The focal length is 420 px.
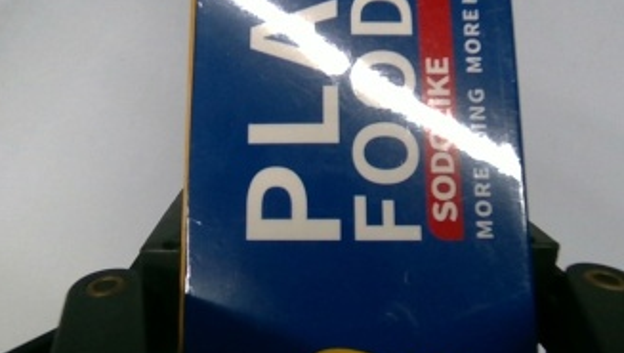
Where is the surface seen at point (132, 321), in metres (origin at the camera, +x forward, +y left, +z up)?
(0.060, 0.027, -0.022)

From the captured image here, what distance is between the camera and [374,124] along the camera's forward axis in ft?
0.25

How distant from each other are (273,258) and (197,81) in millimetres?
36

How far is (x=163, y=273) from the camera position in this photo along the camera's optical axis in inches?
3.03

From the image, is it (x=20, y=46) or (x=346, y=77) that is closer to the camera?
(x=346, y=77)

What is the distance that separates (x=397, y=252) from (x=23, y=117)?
0.25 m

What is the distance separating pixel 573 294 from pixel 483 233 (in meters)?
0.02

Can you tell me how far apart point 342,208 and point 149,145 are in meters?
0.19

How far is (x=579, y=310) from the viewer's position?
0.07m

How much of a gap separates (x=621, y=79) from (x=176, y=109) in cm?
26.6

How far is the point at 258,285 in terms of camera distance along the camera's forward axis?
7.2cm

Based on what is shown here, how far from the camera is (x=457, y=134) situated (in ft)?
0.25

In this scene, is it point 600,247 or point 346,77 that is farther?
point 600,247

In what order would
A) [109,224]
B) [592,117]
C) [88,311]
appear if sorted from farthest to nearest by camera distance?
[592,117] → [109,224] → [88,311]

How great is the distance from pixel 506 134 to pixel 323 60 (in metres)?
0.04

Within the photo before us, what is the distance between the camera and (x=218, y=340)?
72 mm

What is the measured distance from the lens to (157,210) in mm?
231

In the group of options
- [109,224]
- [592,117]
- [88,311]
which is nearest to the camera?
[88,311]

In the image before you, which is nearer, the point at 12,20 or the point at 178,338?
the point at 178,338

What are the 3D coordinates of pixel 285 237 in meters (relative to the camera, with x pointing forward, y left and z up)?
(0.073, 0.005, -0.011)

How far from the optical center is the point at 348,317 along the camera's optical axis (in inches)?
2.78

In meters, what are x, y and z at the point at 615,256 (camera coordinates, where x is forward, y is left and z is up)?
(0.242, -0.173, -0.046)

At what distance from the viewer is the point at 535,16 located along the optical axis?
257 mm
